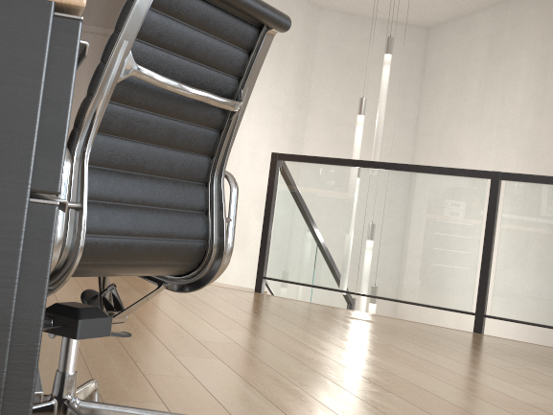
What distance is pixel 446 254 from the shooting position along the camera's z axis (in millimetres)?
5495

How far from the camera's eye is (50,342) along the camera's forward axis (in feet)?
10.2

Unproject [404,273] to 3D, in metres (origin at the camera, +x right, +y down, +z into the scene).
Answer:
(0.83, 0.43, 5.61)

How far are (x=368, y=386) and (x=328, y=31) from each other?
6.10m

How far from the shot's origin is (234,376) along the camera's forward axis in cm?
298

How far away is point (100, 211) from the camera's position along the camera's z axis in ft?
4.79

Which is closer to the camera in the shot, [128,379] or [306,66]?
[128,379]

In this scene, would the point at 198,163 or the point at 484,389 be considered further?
the point at 484,389

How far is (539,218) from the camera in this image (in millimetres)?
5263

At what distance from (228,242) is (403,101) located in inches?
292

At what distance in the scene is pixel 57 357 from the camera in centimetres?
287

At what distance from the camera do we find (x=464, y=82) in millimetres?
8242

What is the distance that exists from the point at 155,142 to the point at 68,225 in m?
0.29

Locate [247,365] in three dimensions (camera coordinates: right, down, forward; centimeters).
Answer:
(-11, 59, 321)

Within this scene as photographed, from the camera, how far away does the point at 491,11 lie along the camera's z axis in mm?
7934

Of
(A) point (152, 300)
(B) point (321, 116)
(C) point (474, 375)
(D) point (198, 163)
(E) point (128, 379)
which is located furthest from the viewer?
(B) point (321, 116)

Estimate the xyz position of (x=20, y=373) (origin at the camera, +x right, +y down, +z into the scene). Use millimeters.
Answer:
(-171, 111, 560)

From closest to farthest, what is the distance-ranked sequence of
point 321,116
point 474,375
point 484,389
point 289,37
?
point 484,389, point 474,375, point 289,37, point 321,116

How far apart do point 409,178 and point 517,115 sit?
85.5 inches

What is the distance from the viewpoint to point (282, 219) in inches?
237

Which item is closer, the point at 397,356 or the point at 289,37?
the point at 397,356

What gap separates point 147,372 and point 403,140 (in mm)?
6549

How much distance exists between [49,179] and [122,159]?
961mm
